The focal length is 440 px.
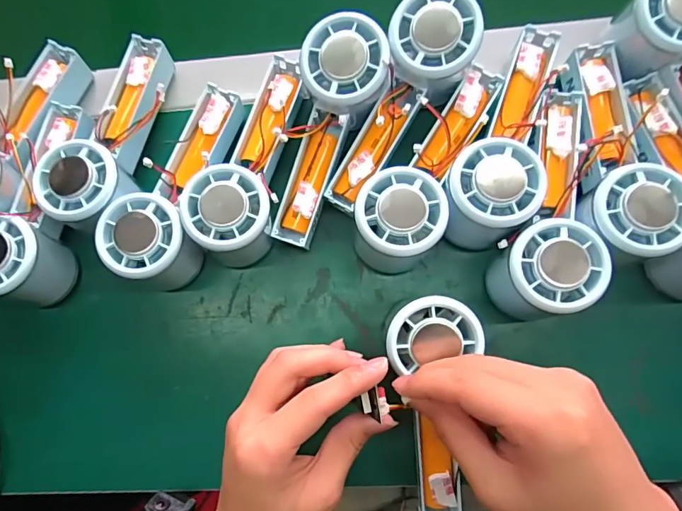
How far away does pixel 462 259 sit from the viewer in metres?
0.334

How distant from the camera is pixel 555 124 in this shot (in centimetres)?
31.6

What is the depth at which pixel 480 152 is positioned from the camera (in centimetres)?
29.1

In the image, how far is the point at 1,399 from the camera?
321 millimetres

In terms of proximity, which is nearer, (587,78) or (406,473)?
(406,473)

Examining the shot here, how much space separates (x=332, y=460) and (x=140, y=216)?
0.194 metres

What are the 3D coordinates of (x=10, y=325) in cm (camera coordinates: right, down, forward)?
(-26.4, 5.6, 33.2)

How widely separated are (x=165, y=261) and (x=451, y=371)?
7.40 inches

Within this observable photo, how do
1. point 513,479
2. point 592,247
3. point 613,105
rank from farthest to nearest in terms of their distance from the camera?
1. point 613,105
2. point 592,247
3. point 513,479

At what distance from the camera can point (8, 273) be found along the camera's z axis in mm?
281

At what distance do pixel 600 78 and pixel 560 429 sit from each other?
0.247 m

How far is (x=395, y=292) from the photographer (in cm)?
33.2

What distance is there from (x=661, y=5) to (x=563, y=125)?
0.271 feet

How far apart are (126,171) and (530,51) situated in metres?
0.299

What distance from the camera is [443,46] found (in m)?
0.300

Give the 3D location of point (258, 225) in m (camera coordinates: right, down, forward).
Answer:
(-0.054, -0.018, 0.285)

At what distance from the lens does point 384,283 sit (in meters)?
0.334

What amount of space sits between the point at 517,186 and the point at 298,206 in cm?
14.0

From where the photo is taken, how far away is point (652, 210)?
0.276 m

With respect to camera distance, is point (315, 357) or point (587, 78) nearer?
point (315, 357)

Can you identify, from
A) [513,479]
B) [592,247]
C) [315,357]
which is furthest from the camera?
[592,247]

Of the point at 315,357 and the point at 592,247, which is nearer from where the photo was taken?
the point at 315,357

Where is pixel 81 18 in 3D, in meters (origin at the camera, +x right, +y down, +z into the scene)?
(-0.489, -0.439, 0.849)
